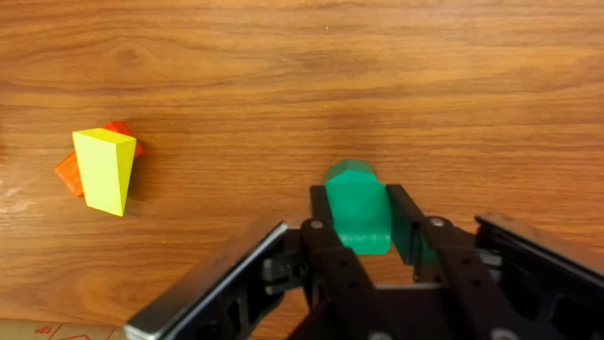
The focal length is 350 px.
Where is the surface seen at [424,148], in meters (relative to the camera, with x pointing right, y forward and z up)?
(0.082, 0.233, 0.015)

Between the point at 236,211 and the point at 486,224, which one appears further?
the point at 236,211

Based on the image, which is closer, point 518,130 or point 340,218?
point 340,218

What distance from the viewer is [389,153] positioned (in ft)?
0.776

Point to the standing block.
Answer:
(349, 169)

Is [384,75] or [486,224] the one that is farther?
[384,75]

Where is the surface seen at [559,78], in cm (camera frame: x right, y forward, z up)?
(15.9, 21.4, 5.7)

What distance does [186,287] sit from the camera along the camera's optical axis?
0.092 meters

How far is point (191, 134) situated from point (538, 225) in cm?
24.9

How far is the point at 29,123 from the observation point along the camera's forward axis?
265 mm

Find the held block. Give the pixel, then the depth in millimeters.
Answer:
[359,217], 161 millimeters

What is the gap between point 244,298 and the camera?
106 mm

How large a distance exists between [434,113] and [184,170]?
0.182 metres

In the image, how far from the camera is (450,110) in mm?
226

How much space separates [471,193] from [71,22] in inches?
11.95

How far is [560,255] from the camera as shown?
4.01 inches

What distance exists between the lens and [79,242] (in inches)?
11.10

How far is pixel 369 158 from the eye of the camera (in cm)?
23.9

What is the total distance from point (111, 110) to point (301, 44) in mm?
147
